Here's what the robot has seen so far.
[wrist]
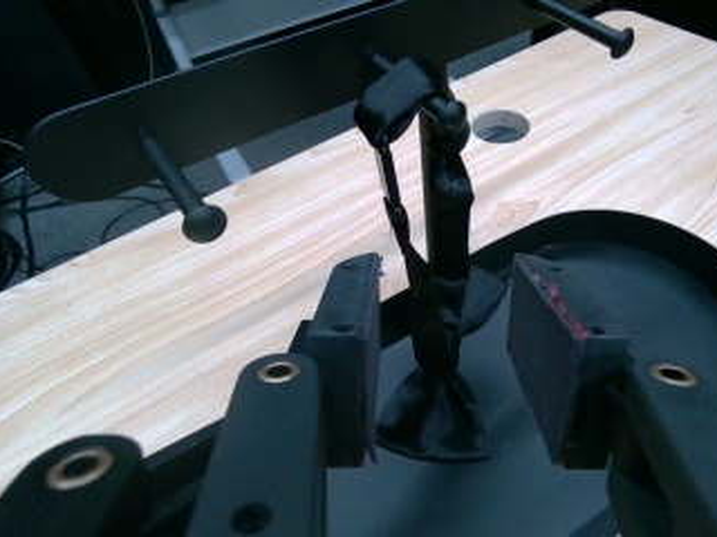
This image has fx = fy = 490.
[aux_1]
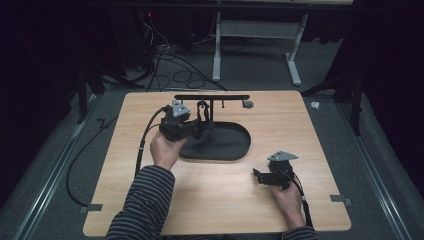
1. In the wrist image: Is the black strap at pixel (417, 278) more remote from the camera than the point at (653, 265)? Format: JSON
{"estimate": false}
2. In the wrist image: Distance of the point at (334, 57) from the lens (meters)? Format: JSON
{"estimate_m": 0.136}
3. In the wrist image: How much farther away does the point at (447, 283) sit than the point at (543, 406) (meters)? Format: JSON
{"estimate_m": 0.122}
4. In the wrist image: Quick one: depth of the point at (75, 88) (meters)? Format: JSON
{"estimate_m": 1.324}
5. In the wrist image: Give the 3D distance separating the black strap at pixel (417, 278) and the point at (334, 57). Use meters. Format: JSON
{"estimate_m": 0.077}
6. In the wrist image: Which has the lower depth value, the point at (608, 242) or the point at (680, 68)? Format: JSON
{"estimate": "point at (608, 242)"}
